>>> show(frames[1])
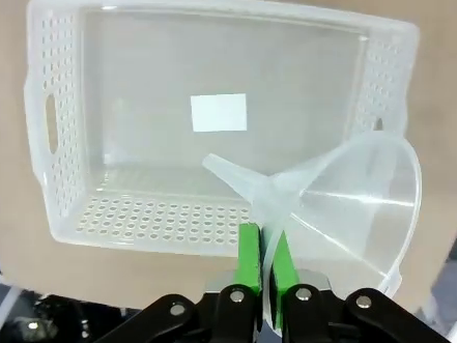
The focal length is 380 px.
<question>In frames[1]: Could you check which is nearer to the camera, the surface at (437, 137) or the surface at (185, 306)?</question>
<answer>The surface at (185, 306).</answer>
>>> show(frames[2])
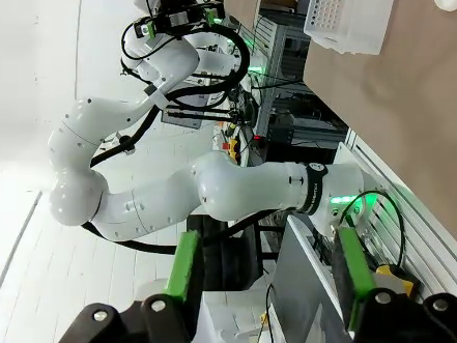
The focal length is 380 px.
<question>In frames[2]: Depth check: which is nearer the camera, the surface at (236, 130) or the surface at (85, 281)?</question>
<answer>The surface at (236, 130).</answer>
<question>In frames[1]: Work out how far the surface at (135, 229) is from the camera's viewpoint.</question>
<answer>0.342 m.</answer>
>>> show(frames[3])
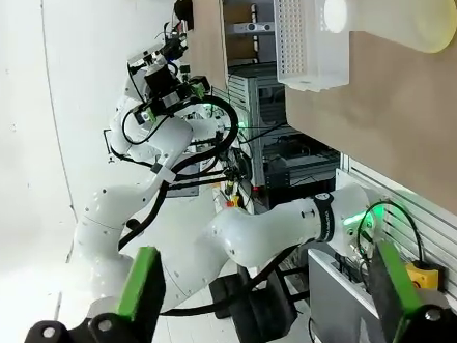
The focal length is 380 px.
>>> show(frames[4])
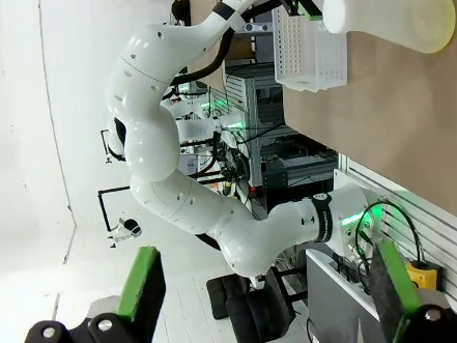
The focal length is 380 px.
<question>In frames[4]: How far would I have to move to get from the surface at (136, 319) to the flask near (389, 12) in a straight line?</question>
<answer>0.408 m.</answer>
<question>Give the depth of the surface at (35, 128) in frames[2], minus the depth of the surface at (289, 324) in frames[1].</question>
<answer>3.943 m.</answer>
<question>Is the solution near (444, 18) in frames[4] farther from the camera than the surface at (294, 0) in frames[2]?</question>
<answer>No.</answer>
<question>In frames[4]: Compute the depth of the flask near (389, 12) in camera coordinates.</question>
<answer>0.373 m.</answer>
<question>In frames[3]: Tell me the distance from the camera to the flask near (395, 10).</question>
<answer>0.376 m.</answer>
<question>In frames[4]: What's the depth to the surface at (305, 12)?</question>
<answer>0.478 m.</answer>
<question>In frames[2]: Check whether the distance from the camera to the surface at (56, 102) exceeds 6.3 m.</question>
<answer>No.</answer>
